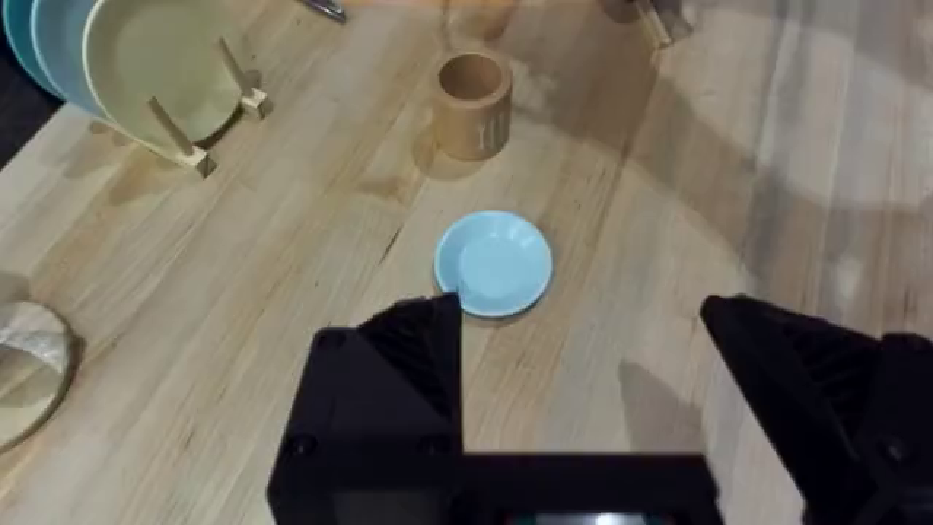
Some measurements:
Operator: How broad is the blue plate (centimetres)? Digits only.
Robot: 7.9
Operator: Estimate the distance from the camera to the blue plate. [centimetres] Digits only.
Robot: 36.3
